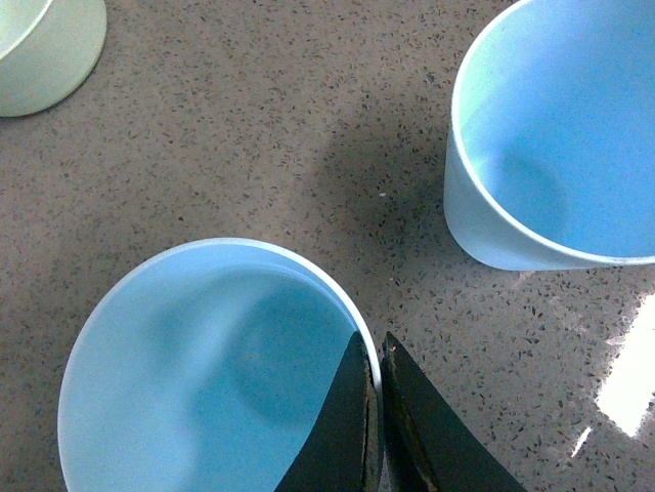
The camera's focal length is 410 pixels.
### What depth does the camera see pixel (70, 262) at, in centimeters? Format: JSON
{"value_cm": 20.6}

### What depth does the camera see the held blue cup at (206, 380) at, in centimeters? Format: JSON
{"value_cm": 15.2}

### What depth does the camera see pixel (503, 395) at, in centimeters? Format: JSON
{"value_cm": 17.0}

